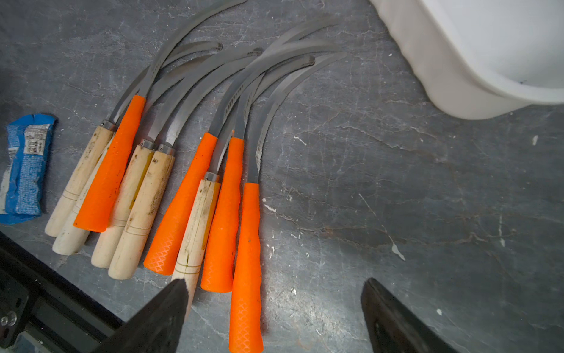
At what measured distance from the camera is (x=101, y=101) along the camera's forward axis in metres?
0.255

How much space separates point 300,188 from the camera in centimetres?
20.8

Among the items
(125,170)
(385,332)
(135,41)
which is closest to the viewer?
(385,332)

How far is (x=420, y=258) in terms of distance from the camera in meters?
0.186

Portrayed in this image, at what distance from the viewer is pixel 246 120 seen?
0.220m

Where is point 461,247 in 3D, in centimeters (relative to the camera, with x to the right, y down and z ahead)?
(15.9, 5.9, 18.2)

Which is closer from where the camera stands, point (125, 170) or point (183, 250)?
point (183, 250)

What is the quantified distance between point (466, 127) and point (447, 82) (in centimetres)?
6.4

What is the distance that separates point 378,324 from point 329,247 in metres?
0.114

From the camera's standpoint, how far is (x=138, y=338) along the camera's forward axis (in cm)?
6.2

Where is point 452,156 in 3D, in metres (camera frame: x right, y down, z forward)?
(0.159, -0.017, 0.191)

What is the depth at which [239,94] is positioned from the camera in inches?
8.79

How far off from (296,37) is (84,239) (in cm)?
32.0

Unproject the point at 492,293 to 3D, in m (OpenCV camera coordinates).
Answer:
(0.179, 0.093, 0.176)

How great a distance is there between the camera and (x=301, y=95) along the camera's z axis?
0.219 metres

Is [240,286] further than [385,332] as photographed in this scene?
Yes

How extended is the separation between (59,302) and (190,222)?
206mm

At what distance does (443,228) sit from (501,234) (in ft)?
0.146

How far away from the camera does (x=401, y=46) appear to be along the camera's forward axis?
19.4 centimetres

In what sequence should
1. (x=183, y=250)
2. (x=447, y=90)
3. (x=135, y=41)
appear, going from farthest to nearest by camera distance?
(x=135, y=41) → (x=183, y=250) → (x=447, y=90)

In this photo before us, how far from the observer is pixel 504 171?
18.4cm

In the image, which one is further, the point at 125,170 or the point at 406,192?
the point at 125,170

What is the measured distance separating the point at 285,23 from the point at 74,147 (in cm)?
30.6
